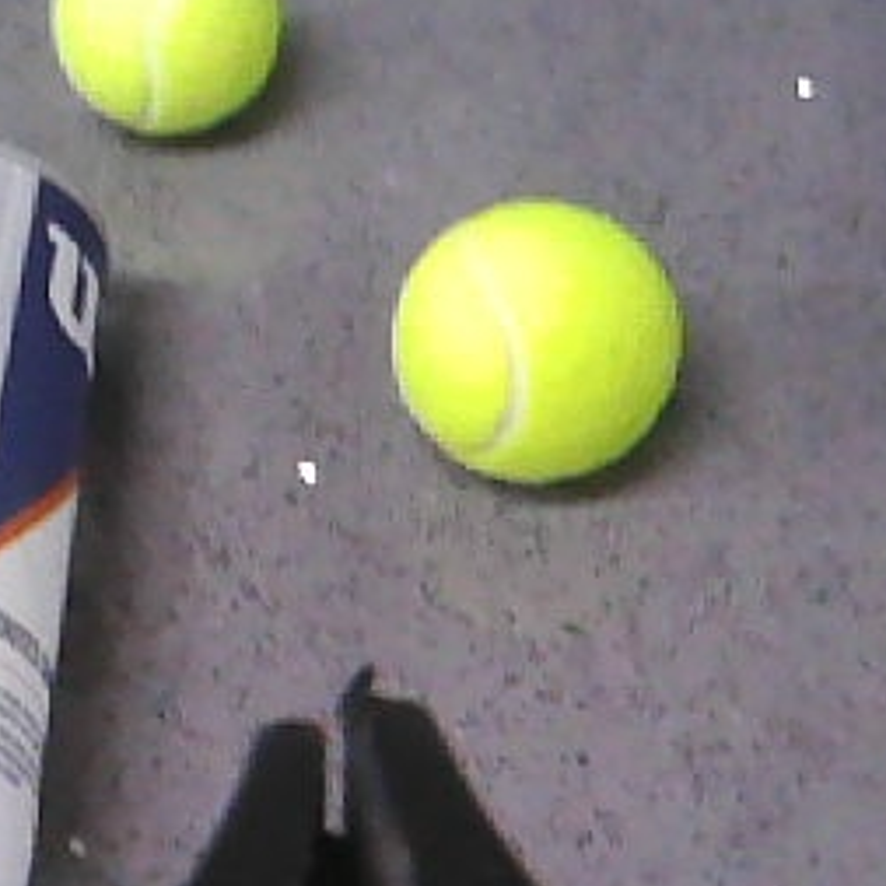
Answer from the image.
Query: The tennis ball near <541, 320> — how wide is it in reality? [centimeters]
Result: About 6.6 cm.
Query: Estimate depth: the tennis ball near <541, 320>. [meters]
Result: About 0.380 m.
